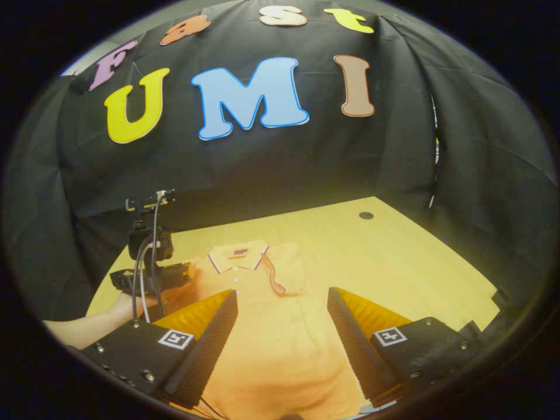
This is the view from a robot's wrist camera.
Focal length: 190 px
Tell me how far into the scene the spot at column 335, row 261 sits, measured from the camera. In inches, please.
17.0 in
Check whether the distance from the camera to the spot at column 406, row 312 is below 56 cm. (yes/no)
yes
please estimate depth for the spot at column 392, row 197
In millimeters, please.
695 mm
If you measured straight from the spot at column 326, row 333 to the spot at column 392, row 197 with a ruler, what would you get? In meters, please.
0.673 m
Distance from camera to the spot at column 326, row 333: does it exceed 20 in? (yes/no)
no
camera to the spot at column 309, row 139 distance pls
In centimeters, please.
55.8 cm
